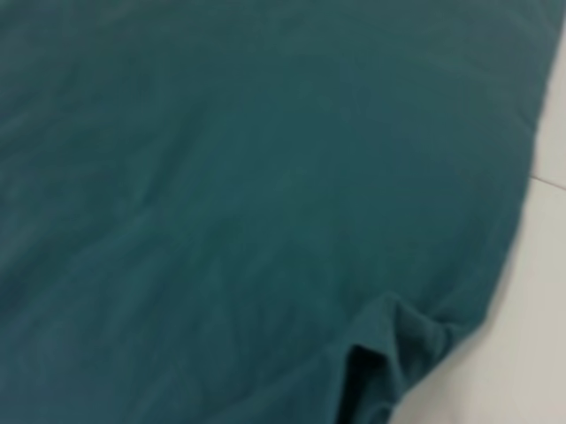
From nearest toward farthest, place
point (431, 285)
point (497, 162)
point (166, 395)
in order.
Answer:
point (166, 395) → point (431, 285) → point (497, 162)

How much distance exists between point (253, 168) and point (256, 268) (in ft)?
0.195

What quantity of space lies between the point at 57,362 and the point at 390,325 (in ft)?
0.438

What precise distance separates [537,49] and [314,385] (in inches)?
11.33

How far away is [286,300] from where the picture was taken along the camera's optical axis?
0.764 ft

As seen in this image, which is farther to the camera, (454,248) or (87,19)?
(87,19)

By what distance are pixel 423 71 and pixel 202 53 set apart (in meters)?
0.138

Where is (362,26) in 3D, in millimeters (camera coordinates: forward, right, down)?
(361, 49, -126)

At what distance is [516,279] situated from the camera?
25.6 centimetres

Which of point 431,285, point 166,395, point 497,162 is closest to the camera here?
point 166,395

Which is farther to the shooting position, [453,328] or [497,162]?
[497,162]

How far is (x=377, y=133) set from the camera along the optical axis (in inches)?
11.89

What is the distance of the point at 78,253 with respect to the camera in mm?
234

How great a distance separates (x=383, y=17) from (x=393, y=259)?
196 mm

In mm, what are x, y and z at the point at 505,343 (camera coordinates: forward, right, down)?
(236, 95, 56)

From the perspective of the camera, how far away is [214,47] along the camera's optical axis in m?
0.329

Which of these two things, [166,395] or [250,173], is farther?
[250,173]

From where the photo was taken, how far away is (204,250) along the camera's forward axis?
0.797ft

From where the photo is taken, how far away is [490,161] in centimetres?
30.0

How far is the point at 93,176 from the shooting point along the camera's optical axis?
0.851 feet

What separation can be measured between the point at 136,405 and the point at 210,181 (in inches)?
4.38

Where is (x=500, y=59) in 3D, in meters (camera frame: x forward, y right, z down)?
(0.356, 0.139, -0.102)

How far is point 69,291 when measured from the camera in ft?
0.731
